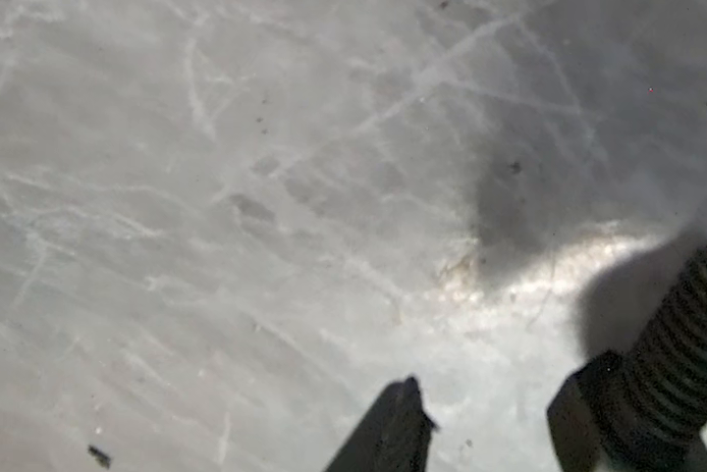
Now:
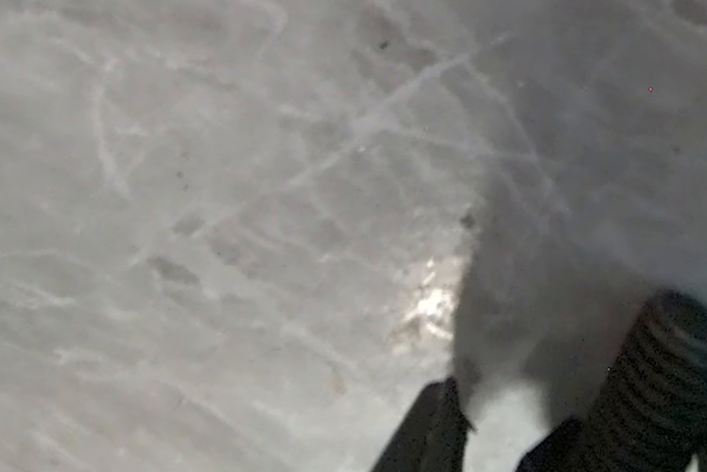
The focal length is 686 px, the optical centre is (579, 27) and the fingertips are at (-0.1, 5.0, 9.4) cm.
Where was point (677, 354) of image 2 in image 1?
out of view
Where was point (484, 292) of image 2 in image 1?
[529, 232]
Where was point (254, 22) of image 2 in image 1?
out of view
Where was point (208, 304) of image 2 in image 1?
[281, 238]
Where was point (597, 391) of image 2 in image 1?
[642, 326]
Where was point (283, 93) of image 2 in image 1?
[353, 47]
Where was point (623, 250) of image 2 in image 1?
[657, 197]
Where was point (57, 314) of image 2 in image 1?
[148, 244]
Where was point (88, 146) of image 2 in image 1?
[180, 92]
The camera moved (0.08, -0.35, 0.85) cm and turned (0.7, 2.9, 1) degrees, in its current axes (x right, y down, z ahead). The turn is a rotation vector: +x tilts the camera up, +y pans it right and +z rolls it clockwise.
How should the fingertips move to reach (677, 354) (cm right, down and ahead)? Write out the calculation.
In image 1: out of view, so can't triangulate
Depth by eye ≈ 8.4 cm
Right of the camera ≈ 1.2 cm
Down from the camera ≈ 3.8 cm
Offset = (right, down, depth) - fingertips = (1.2, 3.8, 8.4) - (-0.1, 5.0, 9.4) = (1.3, -1.2, -1.0) cm
Would closing now pinch that exact spot? maybe
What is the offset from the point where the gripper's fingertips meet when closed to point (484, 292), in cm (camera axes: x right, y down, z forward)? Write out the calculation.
In image 1: (529, 232)
Lens distortion: small
Without the rotation = (529, 232) rotated by (-0.7, -2.9, -1) degrees = (497, 243)
Shift in y = 243 - 292 = -49 px
Pixels from centre = 243 - 27 = 216 px
Depth = (focal length · move down - pixels from centre · move ahead) / shift = (686 · (-0.35) - 216 · 0.85) / (-49) = (-240.1 - 183.6) / (-49) = -423.7 / (-49) = 8.6 cm
Right of the camera ≈ -1.2 cm
Down from the camera ≈ 3.1 cm
Offset = (right, down, depth) - fingertips = (-1.2, 3.1, 8.6) - (-0.1, 5.0, 9.4) = (-1.1, -1.9, -0.8) cm
Would closing now pinch that exact spot? no
